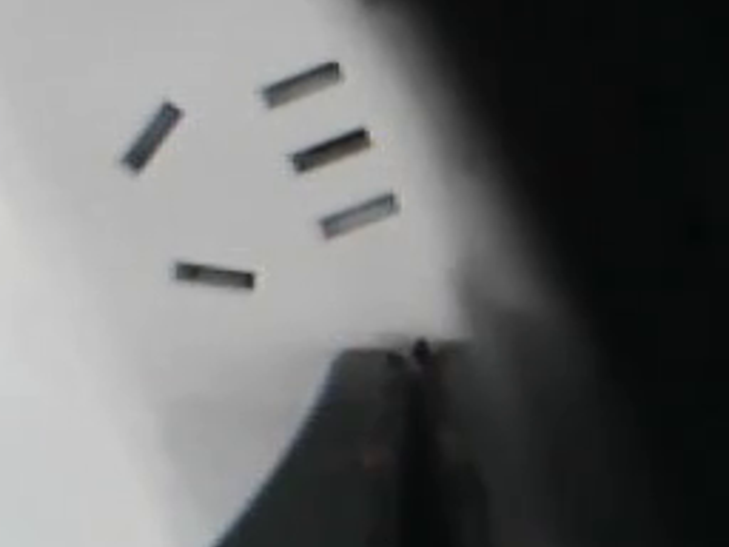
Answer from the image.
Is the spot at (345,531) in excess of 20 cm from the lens? Return JSON.
=> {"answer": false}
Give me the depth of the spot at (49,203). [centimeters] Return JSON.
=> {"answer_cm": 14.6}
What's the spatial distance between the spot at (363,397) and the spot at (209,371)? [centimeters] Return JSON.
=> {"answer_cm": 4.7}
Can you tell how far the spot at (209,371) is from the camera? [centimeters] Return JSON.
=> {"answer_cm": 15.1}
Between the spot at (226,47) and the spot at (363,397), which is further from where the shot was taken? Return JSON.
=> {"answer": "spot at (226,47)"}
Depth reading at the spot at (468,294)? [centimeters] Return JSON.
=> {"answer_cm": 14.4}
